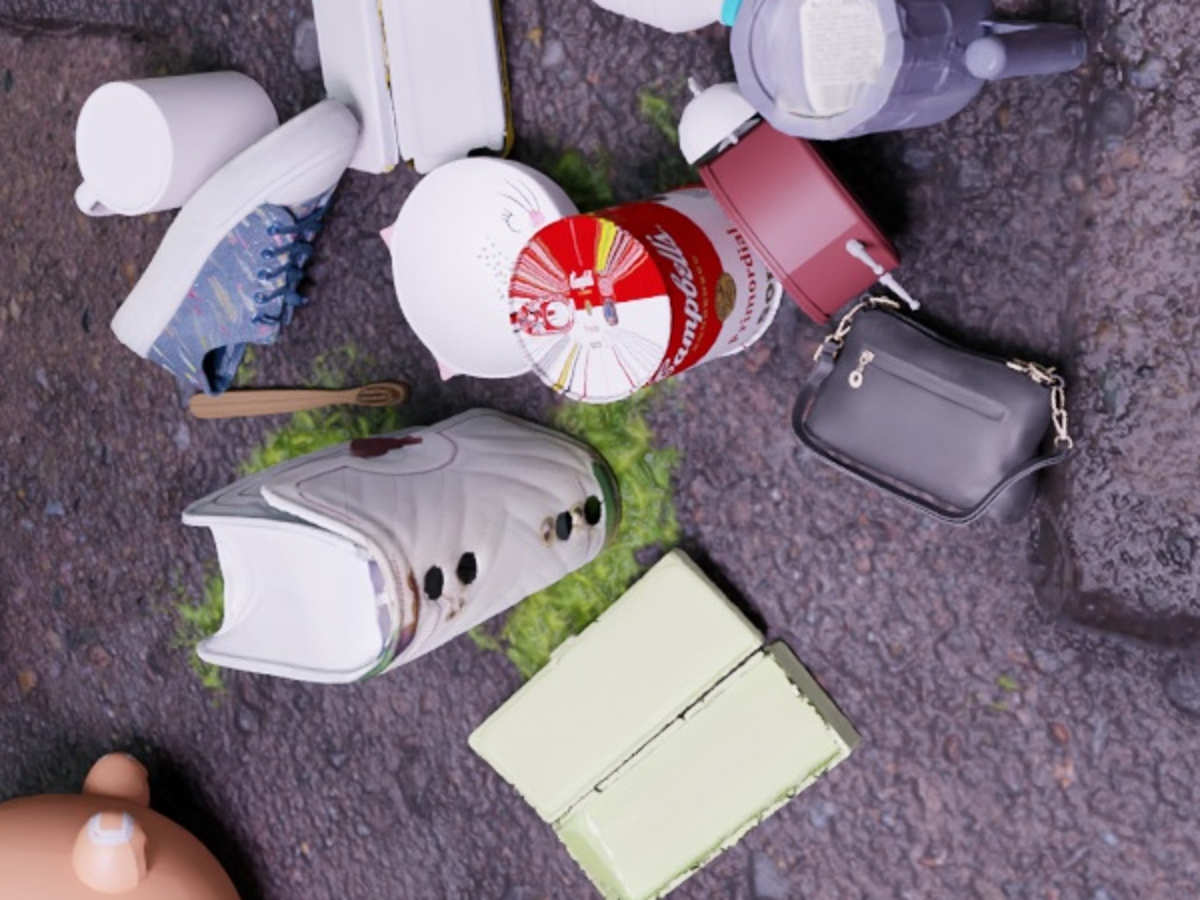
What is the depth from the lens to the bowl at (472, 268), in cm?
95.5
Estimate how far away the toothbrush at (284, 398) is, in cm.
107.8
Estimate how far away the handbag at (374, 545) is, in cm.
92.7
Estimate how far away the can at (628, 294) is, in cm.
87.1
